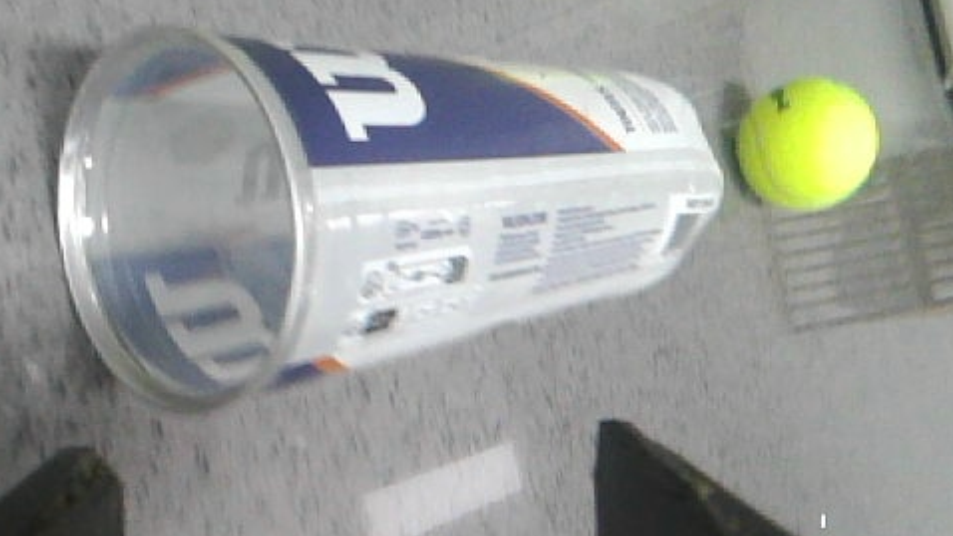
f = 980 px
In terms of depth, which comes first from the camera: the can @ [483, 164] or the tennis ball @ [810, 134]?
can
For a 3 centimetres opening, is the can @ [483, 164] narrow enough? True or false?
false
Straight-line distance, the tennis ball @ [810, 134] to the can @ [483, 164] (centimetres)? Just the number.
32.7
